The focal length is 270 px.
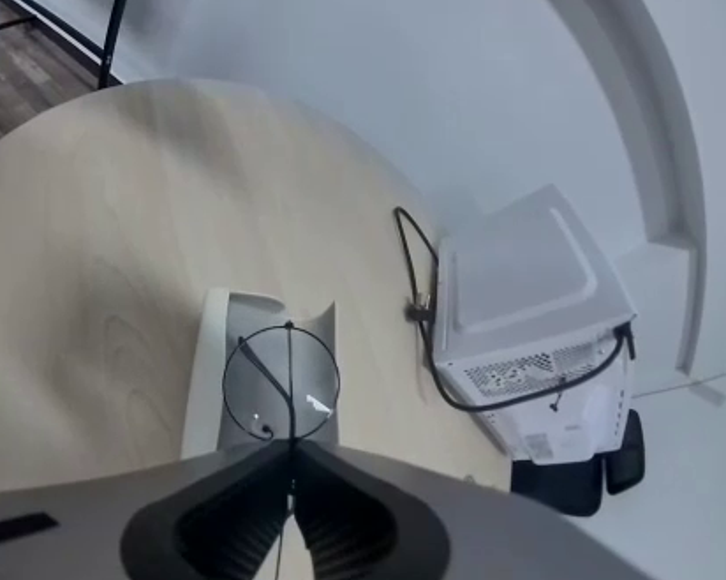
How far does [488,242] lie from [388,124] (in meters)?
0.529

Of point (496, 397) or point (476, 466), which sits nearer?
point (496, 397)

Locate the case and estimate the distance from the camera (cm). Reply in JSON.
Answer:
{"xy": [208, 372], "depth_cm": 14.3}

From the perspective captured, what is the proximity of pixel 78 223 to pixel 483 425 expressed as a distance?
654 mm

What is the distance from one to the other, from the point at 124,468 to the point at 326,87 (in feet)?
3.058

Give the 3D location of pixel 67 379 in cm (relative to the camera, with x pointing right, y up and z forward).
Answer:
(-16.0, -4.9, 8.5)

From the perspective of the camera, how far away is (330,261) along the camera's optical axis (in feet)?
0.967

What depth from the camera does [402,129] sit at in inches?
29.76

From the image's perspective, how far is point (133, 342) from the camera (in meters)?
0.122

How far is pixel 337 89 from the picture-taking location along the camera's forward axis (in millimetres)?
699

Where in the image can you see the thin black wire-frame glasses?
[282, 385]

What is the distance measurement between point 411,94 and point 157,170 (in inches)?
29.38

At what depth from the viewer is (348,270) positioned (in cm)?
31.4

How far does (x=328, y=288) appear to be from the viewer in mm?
277

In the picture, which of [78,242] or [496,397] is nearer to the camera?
[78,242]

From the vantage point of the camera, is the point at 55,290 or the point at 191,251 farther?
the point at 191,251

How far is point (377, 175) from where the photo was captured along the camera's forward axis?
497mm

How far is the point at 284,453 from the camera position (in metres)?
0.089

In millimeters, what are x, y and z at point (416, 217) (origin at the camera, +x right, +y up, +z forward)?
(111, 146, 551)
